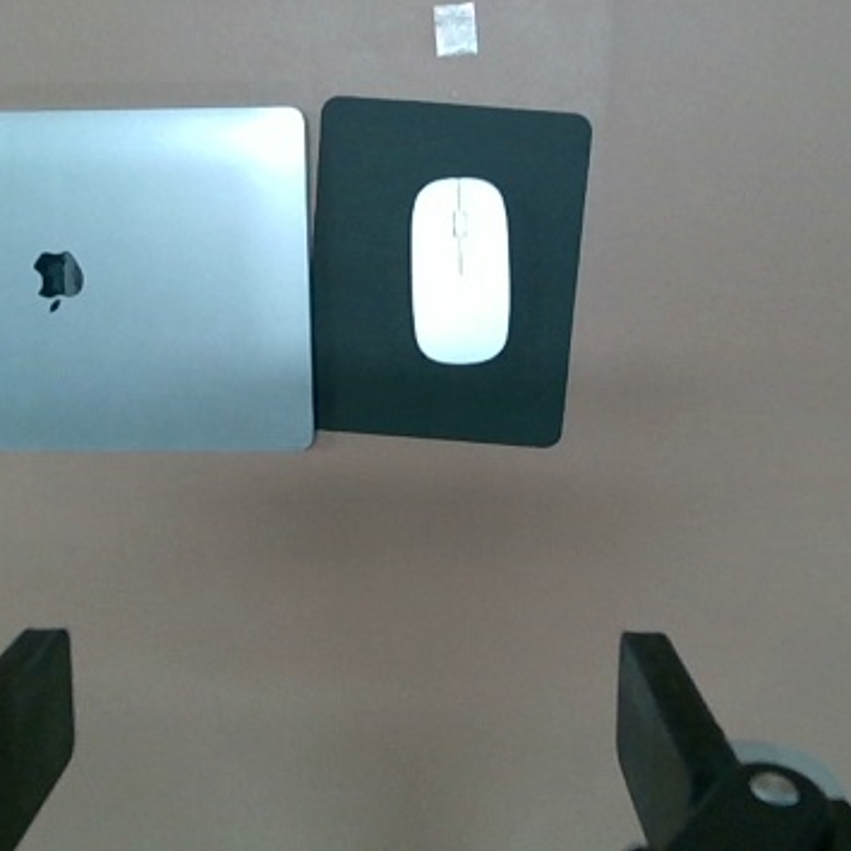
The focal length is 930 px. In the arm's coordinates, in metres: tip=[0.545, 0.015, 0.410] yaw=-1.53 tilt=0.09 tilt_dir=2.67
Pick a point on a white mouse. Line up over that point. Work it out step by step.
White mouse: pixel (459, 231)
Where the gripper would land: (417, 295)
Gap right in the image ≈ 0.026 m
Gap up in the image ≈ 0.039 m
Image right, in the arm's axes = (cos(yaw), sin(yaw)) = (cos(-1.53), sin(-1.53)) = (0.041, -0.999)
Image up, in the arm's axes = (-sin(yaw), cos(yaw)) = (0.999, 0.041)
Move = gap right × image right + gap up × image up = 0.026 × (0.041, -0.999) + 0.039 × (0.999, 0.041) = (0.040, -0.024) m
Target = tip + move = (0.545, 0.015) + (0.040, -0.024) = (0.585, -0.009) m
Distance to move = √(0.040² + (-0.024)²) = 0.047 m
Lined up to begin with (within 0.02 m)? 0.047 ≥ 0.02, so no
